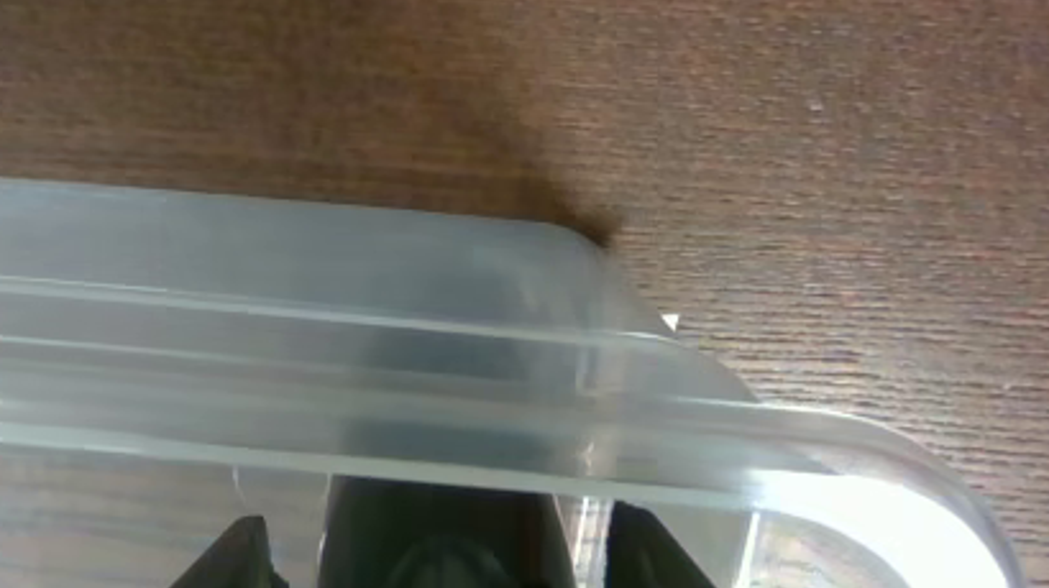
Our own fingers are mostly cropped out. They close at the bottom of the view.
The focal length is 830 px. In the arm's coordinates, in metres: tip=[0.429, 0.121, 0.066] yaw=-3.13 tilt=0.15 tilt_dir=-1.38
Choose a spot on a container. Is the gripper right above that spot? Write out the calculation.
Container: pixel (11, 315)
Where the gripper would land: (416, 330)
Gap right in the picture ≈ -0.087 m
Gap up in the picture ≈ -0.002 m
Picture right, in the arm's axes = (cos(yaw), sin(yaw)) = (cos(-3.13), sin(-3.13)) = (-1.000, -0.012)
Picture up, in the arm's axes = (-sin(yaw), cos(yaw)) = (0.012, -1.000)
Move = gap right × picture right + gap up × picture up = -0.087 × (-1.000, -0.012) + (-0.002) × (0.012, -1.000) = (0.087, 0.003) m
Goal = tip + move = (0.429, 0.121) + (0.087, 0.003) = (0.516, 0.124) m
Length of the move = √(0.087² + 0.003²) = 0.087 m
Lined up (within 0.02 m)? 0.087 ≥ 0.02, so no
